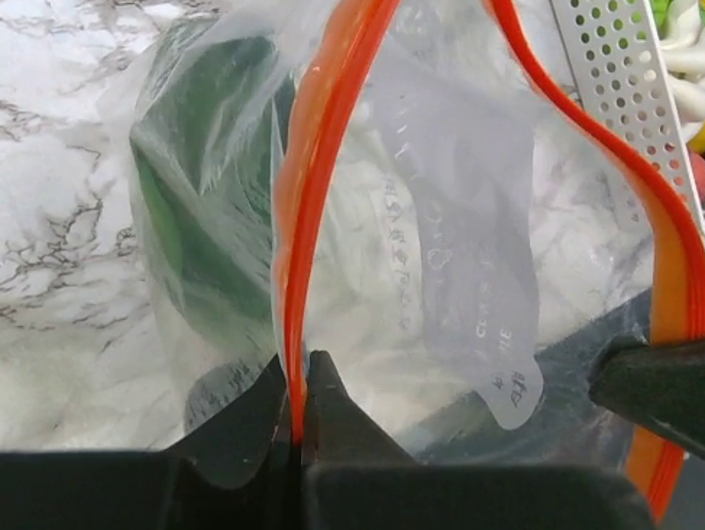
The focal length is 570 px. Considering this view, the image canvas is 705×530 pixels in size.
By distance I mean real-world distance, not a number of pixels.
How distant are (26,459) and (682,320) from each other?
0.419 feet

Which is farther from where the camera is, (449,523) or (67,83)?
(67,83)

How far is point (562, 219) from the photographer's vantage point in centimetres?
50.8

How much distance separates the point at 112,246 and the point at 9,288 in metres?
0.06

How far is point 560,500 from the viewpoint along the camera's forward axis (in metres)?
0.03

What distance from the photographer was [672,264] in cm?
12.6

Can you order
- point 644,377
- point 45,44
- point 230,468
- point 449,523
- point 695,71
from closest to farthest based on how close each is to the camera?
point 449,523, point 230,468, point 644,377, point 45,44, point 695,71

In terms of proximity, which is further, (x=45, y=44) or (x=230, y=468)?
(x=45, y=44)

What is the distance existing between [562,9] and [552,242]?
197mm

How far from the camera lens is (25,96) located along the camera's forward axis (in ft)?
0.99

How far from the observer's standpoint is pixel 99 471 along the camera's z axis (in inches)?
1.27

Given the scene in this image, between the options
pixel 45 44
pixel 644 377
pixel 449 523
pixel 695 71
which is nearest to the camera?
pixel 449 523

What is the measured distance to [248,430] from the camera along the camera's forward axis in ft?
0.28

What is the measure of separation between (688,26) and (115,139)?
447 mm

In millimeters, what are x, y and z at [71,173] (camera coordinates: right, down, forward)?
(-159, -52, 314)

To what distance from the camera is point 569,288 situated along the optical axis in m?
0.51

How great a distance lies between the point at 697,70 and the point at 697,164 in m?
0.08

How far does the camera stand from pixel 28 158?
304 millimetres

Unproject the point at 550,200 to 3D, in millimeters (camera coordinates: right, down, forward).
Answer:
(171, -55, 500)

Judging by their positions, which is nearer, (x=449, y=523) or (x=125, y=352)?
(x=449, y=523)

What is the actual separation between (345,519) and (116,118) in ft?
1.11

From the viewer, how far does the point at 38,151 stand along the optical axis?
1.005ft

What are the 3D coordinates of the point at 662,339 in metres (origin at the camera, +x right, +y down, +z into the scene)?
(0.068, 0.016, 0.126)
